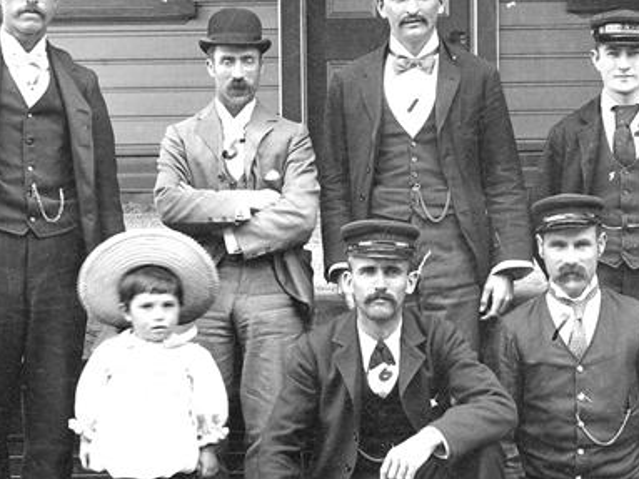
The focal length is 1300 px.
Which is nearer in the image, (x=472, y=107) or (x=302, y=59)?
(x=472, y=107)

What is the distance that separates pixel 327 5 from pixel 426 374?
14.6ft

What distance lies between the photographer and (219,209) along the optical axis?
4.63 meters

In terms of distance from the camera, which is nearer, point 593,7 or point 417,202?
point 417,202

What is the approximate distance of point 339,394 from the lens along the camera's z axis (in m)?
4.45

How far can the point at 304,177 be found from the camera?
4.74 m

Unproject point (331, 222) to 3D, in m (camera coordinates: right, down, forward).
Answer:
(0.04, -0.06, 4.80)

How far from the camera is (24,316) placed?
180 inches

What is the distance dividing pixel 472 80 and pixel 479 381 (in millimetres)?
1122

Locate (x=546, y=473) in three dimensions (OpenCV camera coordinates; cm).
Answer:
(80, 83, 460)

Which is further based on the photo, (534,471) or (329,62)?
(329,62)

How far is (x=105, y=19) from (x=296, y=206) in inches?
161

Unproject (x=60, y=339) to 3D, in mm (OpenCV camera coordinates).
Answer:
(-915, 354, 4626)

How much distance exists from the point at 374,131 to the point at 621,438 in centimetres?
139

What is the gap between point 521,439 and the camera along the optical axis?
15.3ft

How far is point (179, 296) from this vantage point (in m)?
4.42

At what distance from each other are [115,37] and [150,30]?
0.23 metres

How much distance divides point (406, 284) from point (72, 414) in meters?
1.34

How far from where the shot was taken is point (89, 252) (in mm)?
4610

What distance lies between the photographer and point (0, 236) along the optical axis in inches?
178

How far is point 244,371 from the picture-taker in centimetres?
470
